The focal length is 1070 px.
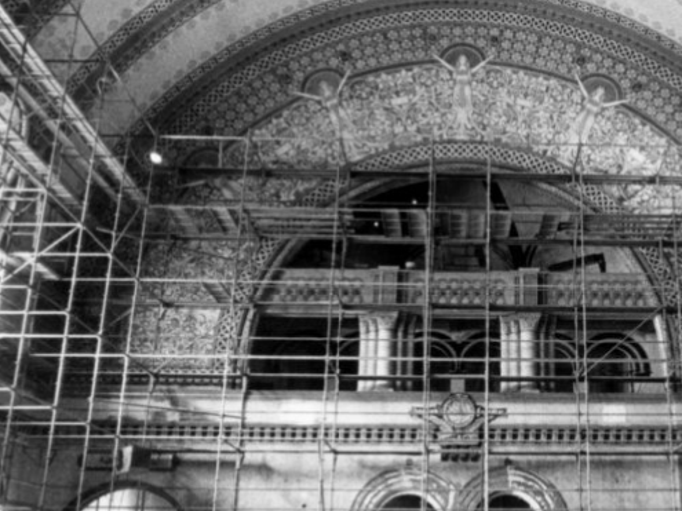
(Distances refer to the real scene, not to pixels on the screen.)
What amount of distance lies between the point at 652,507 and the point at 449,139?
5930mm

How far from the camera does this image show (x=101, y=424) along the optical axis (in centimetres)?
1542

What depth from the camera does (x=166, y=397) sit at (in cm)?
1536

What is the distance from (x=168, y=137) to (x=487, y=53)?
15.9 feet

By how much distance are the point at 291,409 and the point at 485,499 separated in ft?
10.3

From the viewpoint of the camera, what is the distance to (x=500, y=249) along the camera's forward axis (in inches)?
648

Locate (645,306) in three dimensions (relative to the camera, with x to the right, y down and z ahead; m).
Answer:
(4.39, 0.76, 15.15)

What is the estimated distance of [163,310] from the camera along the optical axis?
51.2 feet

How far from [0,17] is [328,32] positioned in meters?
5.42

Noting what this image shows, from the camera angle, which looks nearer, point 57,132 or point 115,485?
point 57,132

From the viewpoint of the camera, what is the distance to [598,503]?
14389mm

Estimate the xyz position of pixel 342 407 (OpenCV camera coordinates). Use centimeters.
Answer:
(6, 205, 1505)

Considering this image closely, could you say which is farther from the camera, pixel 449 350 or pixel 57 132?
pixel 449 350

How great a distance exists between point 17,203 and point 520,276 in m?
6.84

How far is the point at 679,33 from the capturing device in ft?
48.4

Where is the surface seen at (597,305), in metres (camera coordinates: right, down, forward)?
(3.74, 0.74, 15.39)

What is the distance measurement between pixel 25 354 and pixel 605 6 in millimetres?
9177

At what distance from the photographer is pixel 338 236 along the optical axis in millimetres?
14724

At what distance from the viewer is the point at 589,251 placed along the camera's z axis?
646 inches

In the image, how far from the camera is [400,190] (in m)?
17.0
